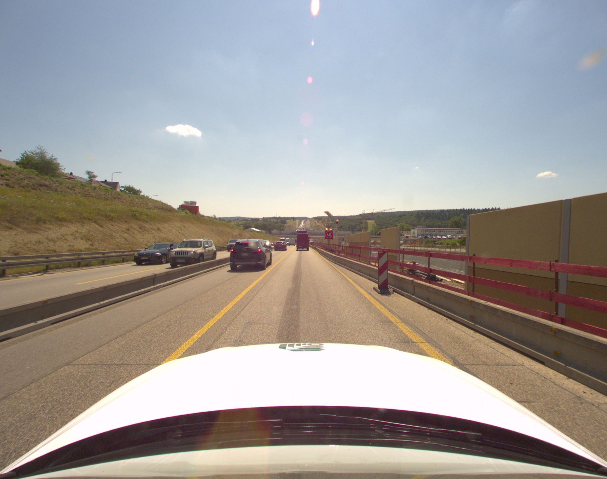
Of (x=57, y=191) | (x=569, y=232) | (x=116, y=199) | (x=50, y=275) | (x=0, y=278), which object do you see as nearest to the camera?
(x=569, y=232)

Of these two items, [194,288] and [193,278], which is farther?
[193,278]

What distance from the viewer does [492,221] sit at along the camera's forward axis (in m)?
11.9

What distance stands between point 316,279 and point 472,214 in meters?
8.37

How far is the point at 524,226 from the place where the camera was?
10252 millimetres

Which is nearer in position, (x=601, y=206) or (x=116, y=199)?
(x=601, y=206)

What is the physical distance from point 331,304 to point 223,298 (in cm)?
291

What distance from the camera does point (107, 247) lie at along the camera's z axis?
24542 millimetres

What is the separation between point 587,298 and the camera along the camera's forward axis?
801 centimetres

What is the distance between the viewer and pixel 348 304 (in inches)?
259

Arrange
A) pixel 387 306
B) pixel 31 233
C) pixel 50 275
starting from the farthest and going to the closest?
pixel 31 233 > pixel 50 275 > pixel 387 306

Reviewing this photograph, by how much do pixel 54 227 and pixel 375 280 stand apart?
2553 cm

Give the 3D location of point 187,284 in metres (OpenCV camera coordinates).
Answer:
(-4.14, 1.59, 9.70)

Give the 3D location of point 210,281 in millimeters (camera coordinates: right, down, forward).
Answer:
(-3539, 1576, 10300)

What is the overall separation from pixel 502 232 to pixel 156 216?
46.3m

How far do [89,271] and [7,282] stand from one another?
12.8 feet

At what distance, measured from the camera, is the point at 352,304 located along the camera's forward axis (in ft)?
21.5

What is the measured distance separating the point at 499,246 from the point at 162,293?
12.8 meters

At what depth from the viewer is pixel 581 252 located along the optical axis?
8.19 m

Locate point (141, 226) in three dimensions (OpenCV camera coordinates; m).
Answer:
(-21.47, -1.76, 35.76)

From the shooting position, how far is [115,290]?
6.83 meters

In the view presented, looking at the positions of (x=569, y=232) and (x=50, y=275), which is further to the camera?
(x=50, y=275)

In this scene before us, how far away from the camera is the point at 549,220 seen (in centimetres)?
925
